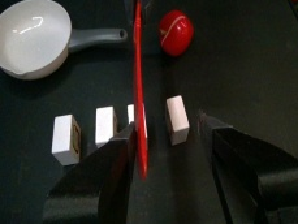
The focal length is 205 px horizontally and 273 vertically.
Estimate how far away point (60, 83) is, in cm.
34.6
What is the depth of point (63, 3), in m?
0.44
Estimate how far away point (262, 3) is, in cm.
44.4
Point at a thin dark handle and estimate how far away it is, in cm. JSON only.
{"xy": [98, 35], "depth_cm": 35.2}
